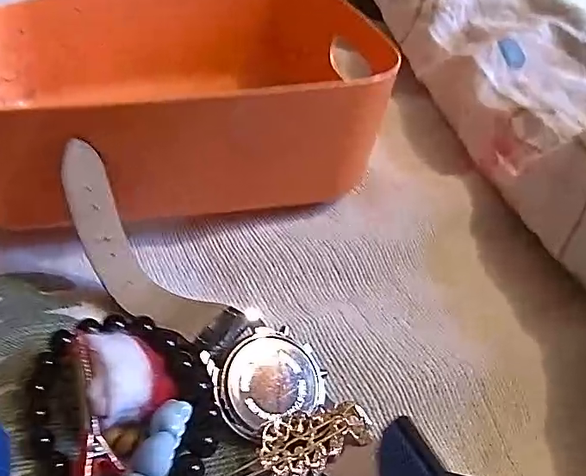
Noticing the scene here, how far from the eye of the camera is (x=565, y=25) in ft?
0.86

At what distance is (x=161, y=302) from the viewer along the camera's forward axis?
0.19 metres

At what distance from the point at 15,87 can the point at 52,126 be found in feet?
0.43

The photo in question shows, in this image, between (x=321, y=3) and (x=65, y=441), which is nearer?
(x=65, y=441)

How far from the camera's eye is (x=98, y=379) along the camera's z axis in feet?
0.45

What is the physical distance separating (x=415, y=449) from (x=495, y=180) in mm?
178

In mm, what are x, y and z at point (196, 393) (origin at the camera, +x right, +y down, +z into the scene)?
(-28, 47, 154)

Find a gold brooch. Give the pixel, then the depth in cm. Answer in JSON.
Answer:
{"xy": [312, 441], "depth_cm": 15.6}

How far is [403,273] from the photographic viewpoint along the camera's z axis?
8.56 inches

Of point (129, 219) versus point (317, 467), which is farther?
point (129, 219)

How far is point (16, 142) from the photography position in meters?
0.17

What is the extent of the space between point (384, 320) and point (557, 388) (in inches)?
3.03

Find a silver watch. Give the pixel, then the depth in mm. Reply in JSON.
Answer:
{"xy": [273, 385], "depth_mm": 166}

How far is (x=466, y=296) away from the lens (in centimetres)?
21.2

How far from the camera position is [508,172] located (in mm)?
234

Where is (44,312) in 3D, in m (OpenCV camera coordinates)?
(-0.092, 0.027, 0.182)

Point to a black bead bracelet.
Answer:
(118, 411)

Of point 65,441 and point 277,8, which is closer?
point 65,441

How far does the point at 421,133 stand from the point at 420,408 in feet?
0.53

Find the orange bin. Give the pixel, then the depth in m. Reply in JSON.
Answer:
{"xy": [170, 153], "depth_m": 0.187}

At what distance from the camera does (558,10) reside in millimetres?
271
